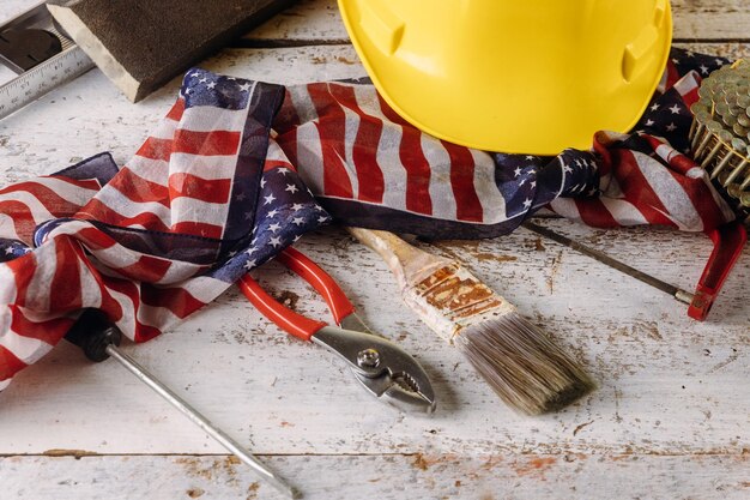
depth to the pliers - 82 centimetres.
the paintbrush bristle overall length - 7 centimetres.
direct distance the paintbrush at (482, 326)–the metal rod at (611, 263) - 11 centimetres.
